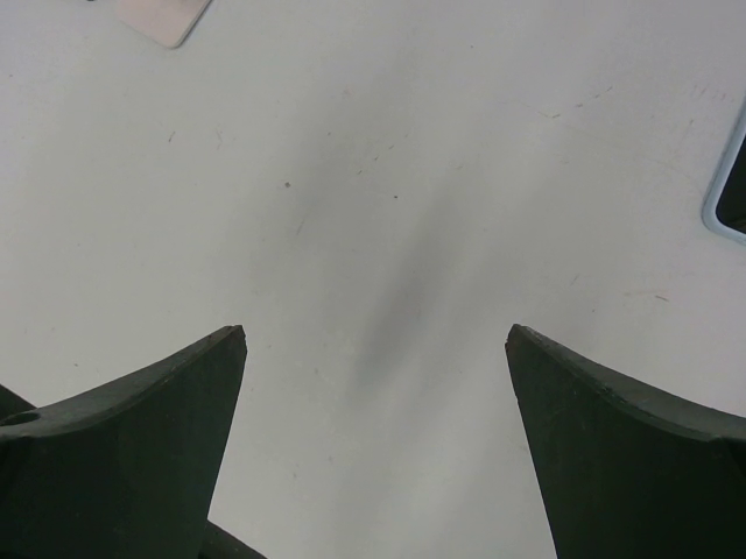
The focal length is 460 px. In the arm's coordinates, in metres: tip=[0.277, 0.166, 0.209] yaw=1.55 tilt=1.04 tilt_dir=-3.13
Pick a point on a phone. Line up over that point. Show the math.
Phone: pixel (724, 212)
Spot straight below the gripper: (394, 343)
Offset right in the image ≈ 0.237 m
Offset up in the image ≈ 0.090 m
Image right, in the arm's axes = (cos(yaw), sin(yaw)) = (cos(1.55), sin(1.55)) = (0.021, 1.000)
Image up, in the arm's axes = (-sin(yaw), cos(yaw)) = (-1.000, 0.021)
Move = offset right * image right + offset up * image up = 0.237 * (0.021, 1.000) + 0.090 * (-1.000, 0.021) = (-0.085, 0.239) m
Goal = tip + move = (0.277, 0.166) + (-0.085, 0.239) = (0.192, 0.405) m
Distance to move = sqrt((-0.085)^2 + 0.239^2) = 0.254 m
Lined up already (within 0.02 m)? 0.254 >= 0.02, so no
